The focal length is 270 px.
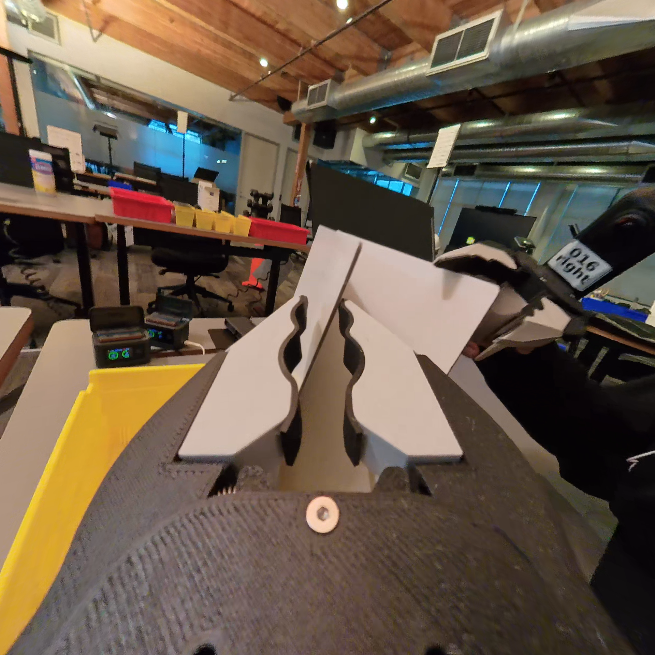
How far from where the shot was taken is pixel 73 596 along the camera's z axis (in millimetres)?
44

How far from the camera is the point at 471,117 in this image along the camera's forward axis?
4.97m

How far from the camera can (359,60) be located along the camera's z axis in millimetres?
4074

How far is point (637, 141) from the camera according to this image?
12.463ft

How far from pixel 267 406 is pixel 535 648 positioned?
0.06m

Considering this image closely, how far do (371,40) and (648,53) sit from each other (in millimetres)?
3178

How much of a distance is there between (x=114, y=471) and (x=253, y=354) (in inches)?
1.82

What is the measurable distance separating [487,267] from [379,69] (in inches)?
225.38

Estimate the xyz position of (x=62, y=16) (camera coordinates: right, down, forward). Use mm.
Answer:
(-4343, -5104, 4506)

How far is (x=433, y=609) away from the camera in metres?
0.04

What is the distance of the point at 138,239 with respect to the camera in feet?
5.02

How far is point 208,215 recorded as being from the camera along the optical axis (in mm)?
1596

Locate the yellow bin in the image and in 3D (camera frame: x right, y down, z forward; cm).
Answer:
[71, 443], at (-21.2, 9.6, 22.8)

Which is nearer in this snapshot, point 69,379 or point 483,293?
point 483,293

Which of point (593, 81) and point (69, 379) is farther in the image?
point (593, 81)

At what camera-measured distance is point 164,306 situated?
56.9 centimetres

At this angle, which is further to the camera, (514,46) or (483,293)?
(514,46)

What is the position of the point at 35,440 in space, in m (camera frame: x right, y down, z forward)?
(-0.336, 0.131, 0.317)
